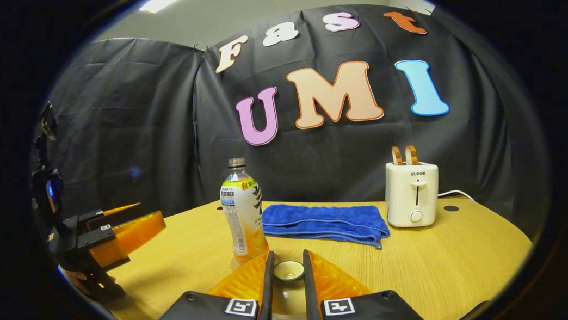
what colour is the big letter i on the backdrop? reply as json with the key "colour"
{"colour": "blue"}
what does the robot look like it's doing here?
it seems to be reaching for the small round cup on the table.
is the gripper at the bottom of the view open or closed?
it's open
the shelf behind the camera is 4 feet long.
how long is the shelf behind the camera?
4 feet
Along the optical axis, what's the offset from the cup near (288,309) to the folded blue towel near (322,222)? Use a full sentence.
Compared with the cup near (288,309), the folded blue towel near (322,222) is farther from the lens by 299 mm.
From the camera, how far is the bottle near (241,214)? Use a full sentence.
The distance between the lens and the bottle near (241,214) is 232 mm.
